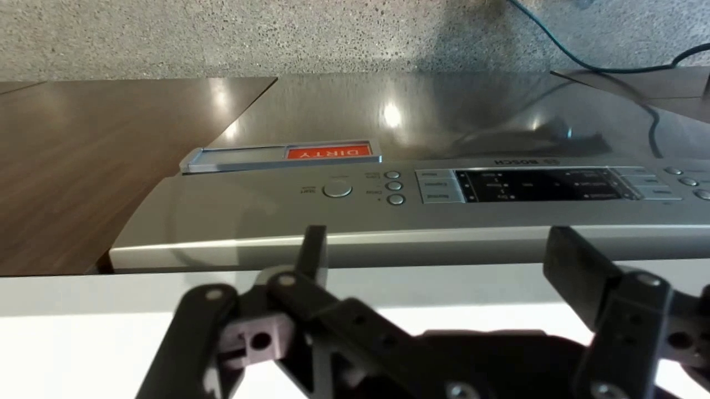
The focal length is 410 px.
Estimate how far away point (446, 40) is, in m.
0.95
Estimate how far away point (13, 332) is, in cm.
21.5
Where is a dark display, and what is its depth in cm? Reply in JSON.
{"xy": [538, 185], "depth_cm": 29.5}
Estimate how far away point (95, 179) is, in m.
0.38
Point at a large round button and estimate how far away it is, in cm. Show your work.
Location: (337, 189)
Edge pixels: (323, 188), (352, 188)
Size in pixels = 352 - 323 = 29 px
Real size ≈ 2.1 cm
Distance = focal length * real size / size in pixels = 410 * 2.1 / 29 = 29.7 cm
